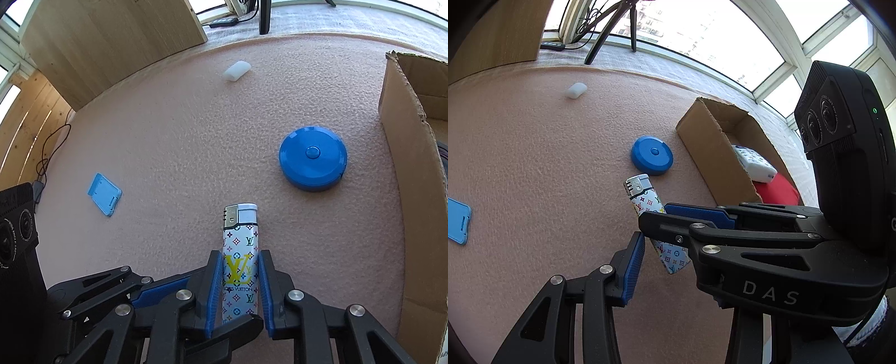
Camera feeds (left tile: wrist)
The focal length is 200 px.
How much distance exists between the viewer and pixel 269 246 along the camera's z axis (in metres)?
0.13

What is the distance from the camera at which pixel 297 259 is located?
119 mm

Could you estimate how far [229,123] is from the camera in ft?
0.63

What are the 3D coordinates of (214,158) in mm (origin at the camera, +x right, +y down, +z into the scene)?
(-9, -21, 181)

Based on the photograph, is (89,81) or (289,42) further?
(89,81)

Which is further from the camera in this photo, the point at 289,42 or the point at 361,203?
the point at 289,42

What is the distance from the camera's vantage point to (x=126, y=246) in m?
0.19

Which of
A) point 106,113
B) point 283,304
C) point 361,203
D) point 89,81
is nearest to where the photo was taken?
point 283,304

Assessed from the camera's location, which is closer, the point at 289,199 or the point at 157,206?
the point at 289,199

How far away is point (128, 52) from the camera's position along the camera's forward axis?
0.35 meters

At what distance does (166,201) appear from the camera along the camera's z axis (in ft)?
0.61

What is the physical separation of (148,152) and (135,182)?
0.04m

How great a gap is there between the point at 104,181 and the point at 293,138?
0.790 ft

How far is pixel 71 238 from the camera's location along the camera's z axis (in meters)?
0.25

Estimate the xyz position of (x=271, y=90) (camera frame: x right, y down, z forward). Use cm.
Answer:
(4.7, -9.5, 18.8)

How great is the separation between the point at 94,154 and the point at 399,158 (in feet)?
1.34

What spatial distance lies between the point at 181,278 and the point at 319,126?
0.507 ft

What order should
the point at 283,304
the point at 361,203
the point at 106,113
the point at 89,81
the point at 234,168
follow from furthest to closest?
1. the point at 89,81
2. the point at 106,113
3. the point at 234,168
4. the point at 361,203
5. the point at 283,304

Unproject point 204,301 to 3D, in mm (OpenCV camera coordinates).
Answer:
(-9, 48, 71)

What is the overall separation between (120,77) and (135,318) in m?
0.53

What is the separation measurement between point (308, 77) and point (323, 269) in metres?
0.18

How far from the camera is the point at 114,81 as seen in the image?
0.42 metres

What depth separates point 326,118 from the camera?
0.495 feet
